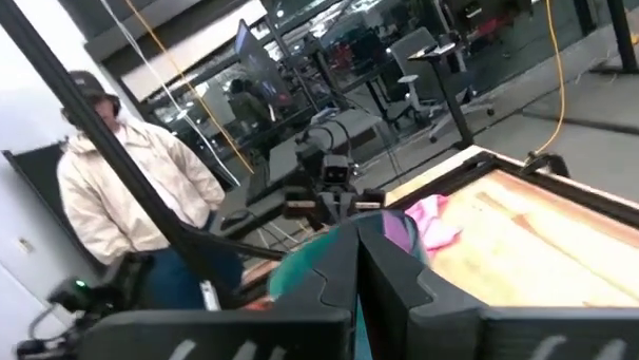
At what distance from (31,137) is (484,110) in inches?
170.57

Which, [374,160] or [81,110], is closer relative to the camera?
[81,110]

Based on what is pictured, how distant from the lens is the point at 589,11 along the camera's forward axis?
3.967 m

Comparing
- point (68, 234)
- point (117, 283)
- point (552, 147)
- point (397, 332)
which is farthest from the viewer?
point (68, 234)

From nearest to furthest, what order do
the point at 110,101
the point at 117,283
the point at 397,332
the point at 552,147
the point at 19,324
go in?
the point at 397,332 → the point at 117,283 → the point at 110,101 → the point at 552,147 → the point at 19,324

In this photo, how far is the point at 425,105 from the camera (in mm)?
3554

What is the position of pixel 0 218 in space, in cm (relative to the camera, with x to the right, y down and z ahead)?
(-245.8, 29.2, 268.1)

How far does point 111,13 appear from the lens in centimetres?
348.0

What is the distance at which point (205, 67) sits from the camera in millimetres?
3746

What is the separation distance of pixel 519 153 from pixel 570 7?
280.0 centimetres

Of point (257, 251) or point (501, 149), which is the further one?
point (501, 149)

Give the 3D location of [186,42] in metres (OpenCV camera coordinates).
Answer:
(-1.409, -1.453, 3.652)

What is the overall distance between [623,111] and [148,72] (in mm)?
4240

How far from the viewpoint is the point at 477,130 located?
10.776ft

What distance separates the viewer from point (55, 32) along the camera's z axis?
3.366 meters

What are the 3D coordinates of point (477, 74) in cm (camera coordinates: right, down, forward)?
(180.2, -120.5, 386.2)

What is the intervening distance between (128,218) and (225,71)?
259.7cm

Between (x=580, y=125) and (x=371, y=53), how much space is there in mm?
2224

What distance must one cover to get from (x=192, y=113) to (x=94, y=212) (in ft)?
8.260

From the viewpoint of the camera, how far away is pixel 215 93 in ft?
12.529

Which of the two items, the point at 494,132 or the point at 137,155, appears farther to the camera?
the point at 494,132

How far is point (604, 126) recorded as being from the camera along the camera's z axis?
7.469 feet

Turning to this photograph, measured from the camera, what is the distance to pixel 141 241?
1582 millimetres
